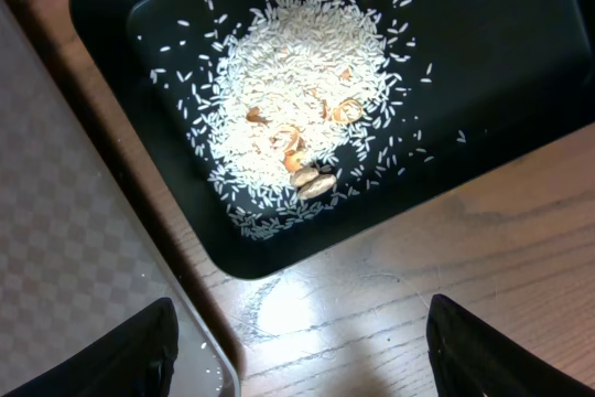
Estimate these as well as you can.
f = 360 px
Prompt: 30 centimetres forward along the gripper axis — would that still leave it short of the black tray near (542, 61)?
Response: No.

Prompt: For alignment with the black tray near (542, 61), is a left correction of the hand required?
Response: No.

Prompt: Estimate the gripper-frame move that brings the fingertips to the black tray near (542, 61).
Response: Right: 15.1 centimetres, then up: 5.7 centimetres, then forward: 16.2 centimetres.

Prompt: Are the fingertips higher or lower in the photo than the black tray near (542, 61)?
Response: Lower.

